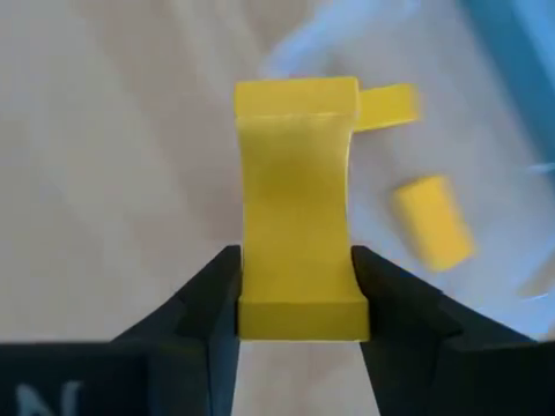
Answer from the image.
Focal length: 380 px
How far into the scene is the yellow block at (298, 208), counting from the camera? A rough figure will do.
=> Around 0.10 m.
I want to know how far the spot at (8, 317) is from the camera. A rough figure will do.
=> I'd say 0.22 m.
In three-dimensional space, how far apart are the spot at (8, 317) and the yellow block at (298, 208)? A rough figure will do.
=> Estimated: 0.22 m.
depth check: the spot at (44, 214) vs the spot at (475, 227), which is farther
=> It's the spot at (475, 227).
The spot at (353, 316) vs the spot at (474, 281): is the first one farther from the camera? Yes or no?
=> No
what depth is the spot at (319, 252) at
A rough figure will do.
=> I'd say 0.09 m.
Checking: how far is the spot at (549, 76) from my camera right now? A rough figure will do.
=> It's 0.27 m away.
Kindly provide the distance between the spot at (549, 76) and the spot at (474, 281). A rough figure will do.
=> Just about 0.15 m.
